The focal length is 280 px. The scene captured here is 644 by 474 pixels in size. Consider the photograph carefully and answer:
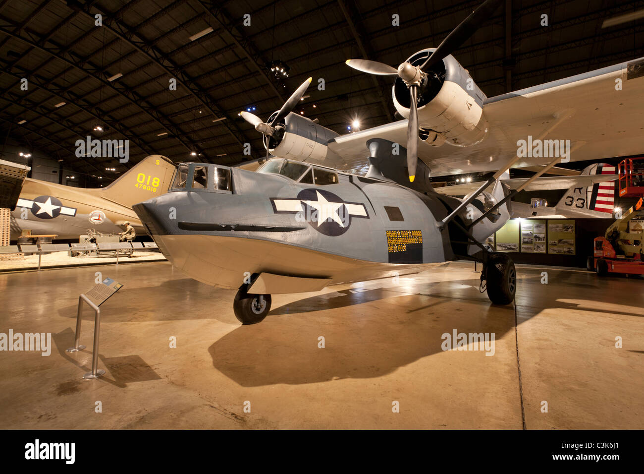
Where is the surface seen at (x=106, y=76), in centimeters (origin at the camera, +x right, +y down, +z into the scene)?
(-1528, -1141, 2002)

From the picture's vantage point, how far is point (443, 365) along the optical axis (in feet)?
10.3

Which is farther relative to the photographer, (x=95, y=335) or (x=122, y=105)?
(x=122, y=105)

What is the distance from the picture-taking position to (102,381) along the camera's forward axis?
8.87ft

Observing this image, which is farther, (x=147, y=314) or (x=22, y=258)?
(x=22, y=258)

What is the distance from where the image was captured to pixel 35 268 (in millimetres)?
10031

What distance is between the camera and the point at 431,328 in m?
4.46

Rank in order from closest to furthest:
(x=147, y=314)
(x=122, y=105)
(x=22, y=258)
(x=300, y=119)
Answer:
(x=147, y=314)
(x=300, y=119)
(x=22, y=258)
(x=122, y=105)

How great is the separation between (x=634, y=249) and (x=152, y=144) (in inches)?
1370

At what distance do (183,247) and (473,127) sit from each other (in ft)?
15.9

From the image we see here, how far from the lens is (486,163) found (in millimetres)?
8125

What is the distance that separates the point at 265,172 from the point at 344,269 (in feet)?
5.54

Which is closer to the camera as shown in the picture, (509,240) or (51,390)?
(51,390)

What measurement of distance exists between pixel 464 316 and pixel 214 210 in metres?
4.69

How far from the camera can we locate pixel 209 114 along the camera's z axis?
22.6 metres

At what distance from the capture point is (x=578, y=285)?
8.96m

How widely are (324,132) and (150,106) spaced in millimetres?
21541

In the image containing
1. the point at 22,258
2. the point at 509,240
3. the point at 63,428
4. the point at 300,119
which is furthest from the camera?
the point at 509,240

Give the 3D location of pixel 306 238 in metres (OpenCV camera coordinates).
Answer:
(-0.18, 0.02, 3.24)

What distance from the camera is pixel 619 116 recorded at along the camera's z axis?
517 centimetres

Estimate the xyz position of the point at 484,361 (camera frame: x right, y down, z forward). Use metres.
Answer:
(1.88, 1.44, 3.27)

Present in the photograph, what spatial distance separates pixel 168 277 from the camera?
9.18 meters

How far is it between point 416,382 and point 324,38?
54.9ft
